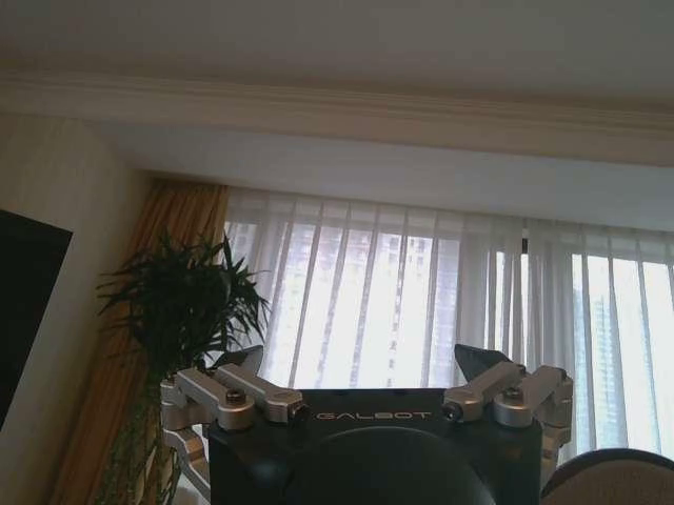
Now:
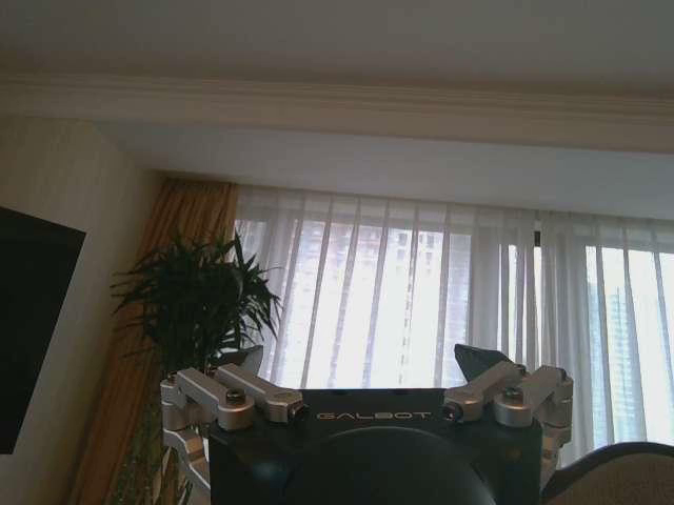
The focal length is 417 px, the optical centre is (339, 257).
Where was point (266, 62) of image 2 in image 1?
[259, 65]
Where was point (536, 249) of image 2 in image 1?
[523, 256]
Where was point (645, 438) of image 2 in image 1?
[626, 444]
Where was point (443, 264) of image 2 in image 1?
[432, 269]
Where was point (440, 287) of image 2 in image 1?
[428, 292]
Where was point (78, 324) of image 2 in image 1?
[63, 324]
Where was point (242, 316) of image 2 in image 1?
[230, 318]
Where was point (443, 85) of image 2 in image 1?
[434, 93]
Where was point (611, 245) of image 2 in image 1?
[596, 254]
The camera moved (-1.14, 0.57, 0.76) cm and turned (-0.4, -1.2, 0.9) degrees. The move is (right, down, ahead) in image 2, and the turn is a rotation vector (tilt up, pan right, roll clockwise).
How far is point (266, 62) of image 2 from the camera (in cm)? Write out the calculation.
In image 1: (259, 65)
Lens distortion: small
With the camera's turn undone = (259, 65) rotated by (0.4, 1.2, -0.9) degrees = (265, 63)
Disparity in x = 265 - 266 = -1 px, too small to triangulate
Depth by eye ≈ 188.2 cm
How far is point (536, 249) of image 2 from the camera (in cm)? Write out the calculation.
In image 1: (523, 256)
Lens distortion: small
With the camera's turn undone = (523, 256) rotated by (0.4, 1.2, -0.9) degrees = (533, 250)
Disparity in x = 533 - 536 = -3 px, too small to triangulate
Depth by eye ≈ 260.9 cm
